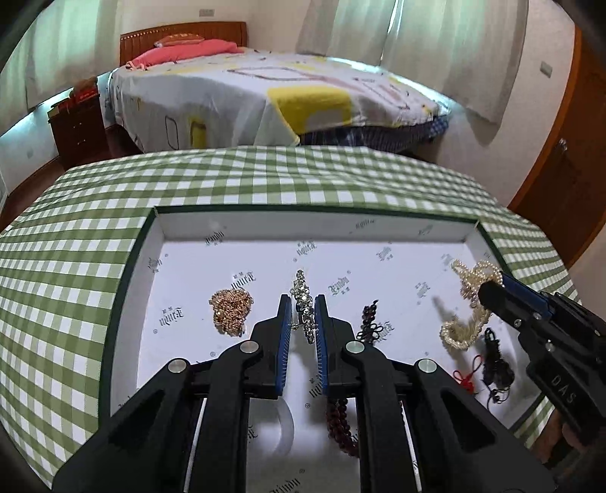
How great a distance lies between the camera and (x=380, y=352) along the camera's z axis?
0.073 meters

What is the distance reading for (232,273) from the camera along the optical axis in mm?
168

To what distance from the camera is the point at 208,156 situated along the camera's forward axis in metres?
0.277

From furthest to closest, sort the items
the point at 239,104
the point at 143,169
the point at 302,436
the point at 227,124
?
the point at 227,124 → the point at 239,104 → the point at 143,169 → the point at 302,436

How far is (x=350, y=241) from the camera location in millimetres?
206

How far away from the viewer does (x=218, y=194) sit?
8.88 inches

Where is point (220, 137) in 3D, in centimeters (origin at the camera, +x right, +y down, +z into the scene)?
(-16.8, -21.6, 41.5)

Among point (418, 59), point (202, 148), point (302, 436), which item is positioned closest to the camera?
point (302, 436)

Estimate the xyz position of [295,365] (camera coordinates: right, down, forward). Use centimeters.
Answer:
(-0.5, 7.4, 13.1)

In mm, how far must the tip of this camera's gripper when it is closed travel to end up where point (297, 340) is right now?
30

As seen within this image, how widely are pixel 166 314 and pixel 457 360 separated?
8.73 inches

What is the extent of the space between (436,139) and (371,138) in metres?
1.099

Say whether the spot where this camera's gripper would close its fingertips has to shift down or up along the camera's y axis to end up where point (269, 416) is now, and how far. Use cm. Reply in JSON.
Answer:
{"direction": "down", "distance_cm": 6.3}

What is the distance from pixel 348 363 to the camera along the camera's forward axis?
0.073 meters

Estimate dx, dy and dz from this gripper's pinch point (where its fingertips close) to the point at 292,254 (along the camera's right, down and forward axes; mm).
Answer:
(-9, -27, 57)

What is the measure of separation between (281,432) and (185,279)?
0.405 ft

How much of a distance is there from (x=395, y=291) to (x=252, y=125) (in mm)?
327

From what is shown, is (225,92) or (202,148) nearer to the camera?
(225,92)

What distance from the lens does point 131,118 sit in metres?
0.810

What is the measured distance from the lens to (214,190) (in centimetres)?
22.8

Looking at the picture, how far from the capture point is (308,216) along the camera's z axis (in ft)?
0.606

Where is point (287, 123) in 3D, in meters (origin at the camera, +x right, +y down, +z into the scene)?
(-0.026, -0.198, 0.344)

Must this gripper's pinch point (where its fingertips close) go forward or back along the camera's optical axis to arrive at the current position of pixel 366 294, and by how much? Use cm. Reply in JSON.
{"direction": "forward", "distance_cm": 4.2}

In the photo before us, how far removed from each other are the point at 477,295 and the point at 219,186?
10.18 inches

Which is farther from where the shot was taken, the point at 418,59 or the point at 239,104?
the point at 418,59

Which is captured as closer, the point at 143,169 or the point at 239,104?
the point at 143,169

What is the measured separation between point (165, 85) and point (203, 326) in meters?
0.710
